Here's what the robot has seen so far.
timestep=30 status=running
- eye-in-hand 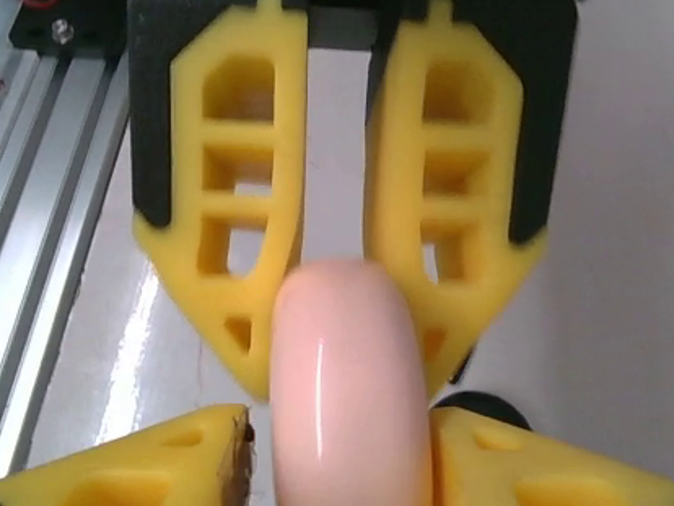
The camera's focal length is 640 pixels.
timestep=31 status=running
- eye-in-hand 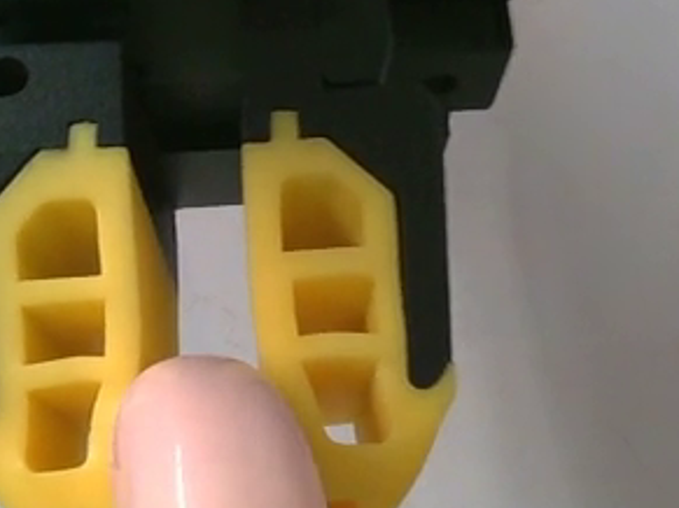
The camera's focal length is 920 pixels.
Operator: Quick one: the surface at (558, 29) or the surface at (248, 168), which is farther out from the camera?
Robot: The farther one is the surface at (558, 29).
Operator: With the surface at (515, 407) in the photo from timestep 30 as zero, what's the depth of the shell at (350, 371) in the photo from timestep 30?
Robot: That's about -20.9 centimetres.
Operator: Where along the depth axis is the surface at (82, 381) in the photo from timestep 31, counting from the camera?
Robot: 11.3 centimetres, roughly.
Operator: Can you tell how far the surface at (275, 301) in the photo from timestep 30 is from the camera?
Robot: Approximately 9.3 centimetres.
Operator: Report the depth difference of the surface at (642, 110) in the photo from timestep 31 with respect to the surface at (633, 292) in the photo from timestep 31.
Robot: Estimated 6.6 centimetres.
